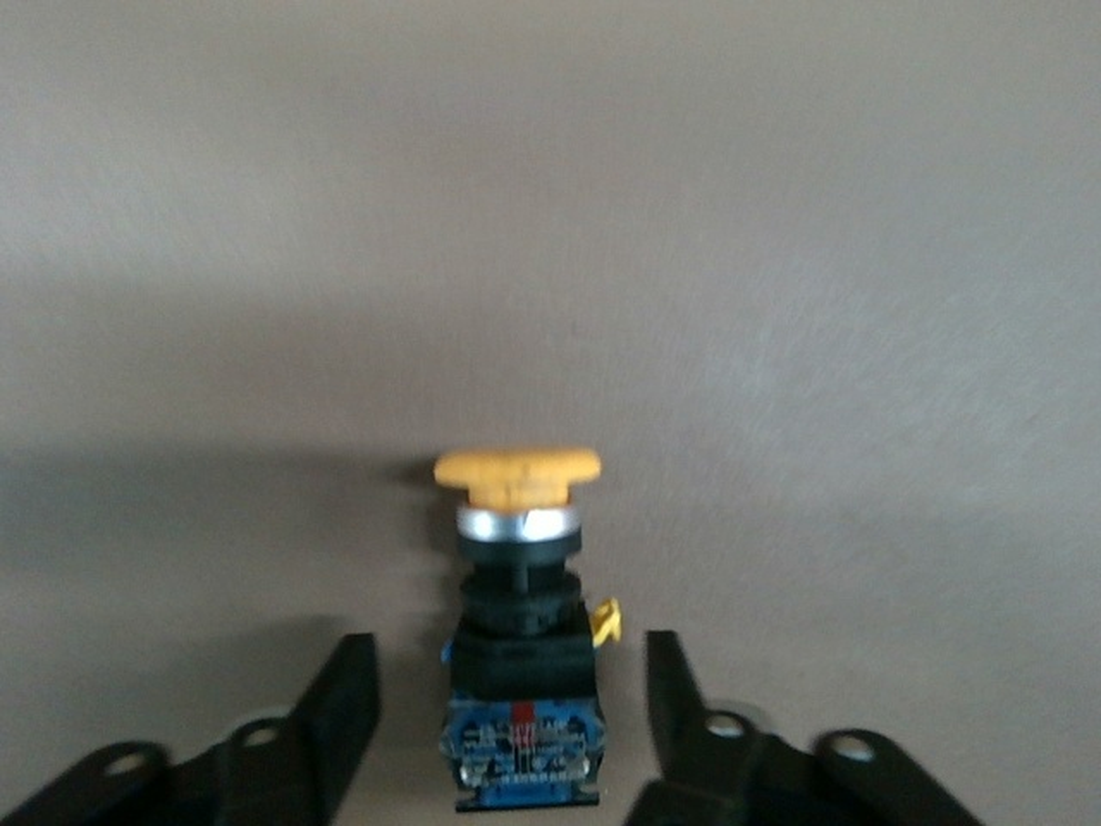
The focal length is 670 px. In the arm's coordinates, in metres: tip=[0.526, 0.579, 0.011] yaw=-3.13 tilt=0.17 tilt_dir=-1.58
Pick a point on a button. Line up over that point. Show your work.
Button: at (520, 661)
Spot straight below the gripper: (510, 658)
Error right in the image ≈ 0.003 m
Error up in the image ≈ 0.004 m
Image right, in the arm's axes = (cos(yaw), sin(yaw)) = (cos(-3.13), sin(-3.13)) = (-1.000, -0.012)
Image up, in the arm's axes = (-sin(yaw), cos(yaw)) = (0.012, -1.000)
Move = error right · image right + error up · image up = 0.003 · (-1.000, -0.012) + 0.004 · (0.012, -1.000) = (-0.003, -0.004) m
New position = tip + move = (0.526, 0.579) + (-0.003, -0.004) = (0.523, 0.575) m
Distance to move = √((-0.003)² + (-0.004)²) = 0.005 m
Lined up before moving (within 0.02 m)? 0.005 < 0.02, so yes
